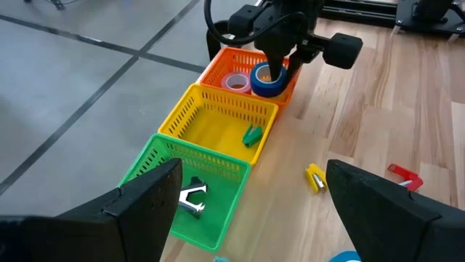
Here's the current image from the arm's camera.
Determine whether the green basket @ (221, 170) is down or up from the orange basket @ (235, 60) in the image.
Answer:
down
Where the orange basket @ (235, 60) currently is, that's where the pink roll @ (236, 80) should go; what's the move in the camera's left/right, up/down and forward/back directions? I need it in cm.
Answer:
0.3 left, then 4.1 up, then 1.3 forward
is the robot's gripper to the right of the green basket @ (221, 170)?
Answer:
Yes.
